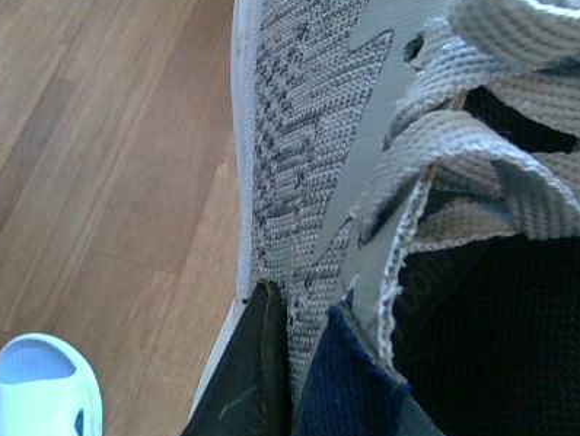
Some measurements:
- point-to-point distance pixel 315,35–pixel 545,95 (centimetres): 4
- est. distance pixel 289,204 to pixel 467,22 (centimetres): 4
- pixel 456,241 to pixel 289,191 straight line (centimetres): 3
- pixel 289,191 range from camera (centimetres): 9
- closer to viewer pixel 289,204 vs pixel 545,95: pixel 545,95
